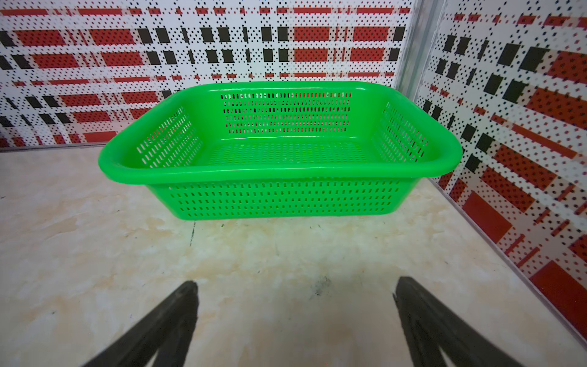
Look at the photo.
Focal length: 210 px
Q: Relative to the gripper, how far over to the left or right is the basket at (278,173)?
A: 15mm to the left
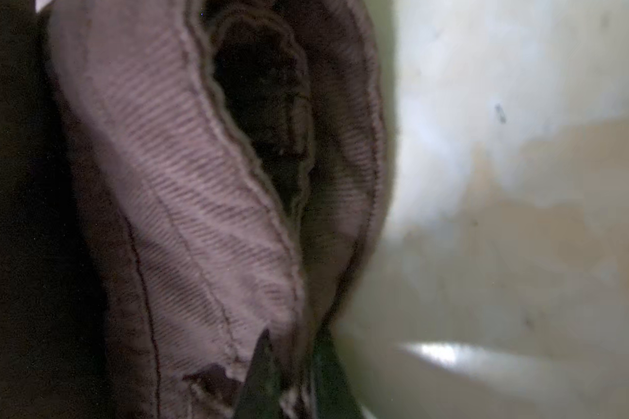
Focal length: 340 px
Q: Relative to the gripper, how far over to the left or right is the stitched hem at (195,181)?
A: 19mm to the left
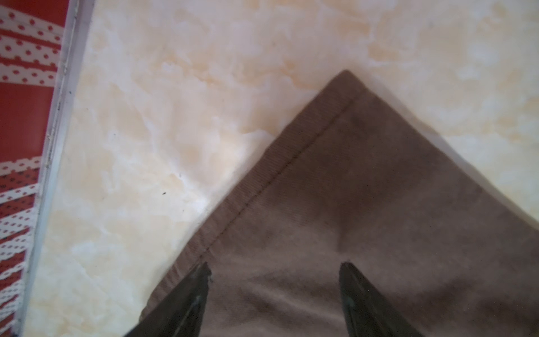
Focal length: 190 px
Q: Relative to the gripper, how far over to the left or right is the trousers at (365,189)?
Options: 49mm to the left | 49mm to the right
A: 49mm to the right
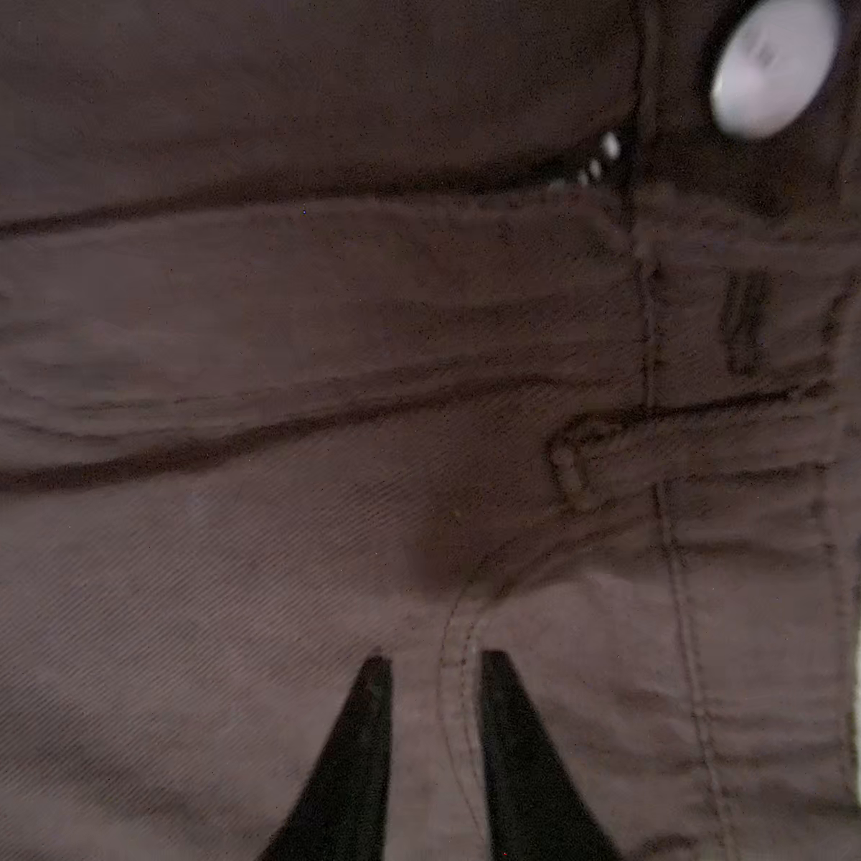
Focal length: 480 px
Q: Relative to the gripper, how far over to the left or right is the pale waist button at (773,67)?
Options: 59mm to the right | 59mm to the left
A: 59mm to the right
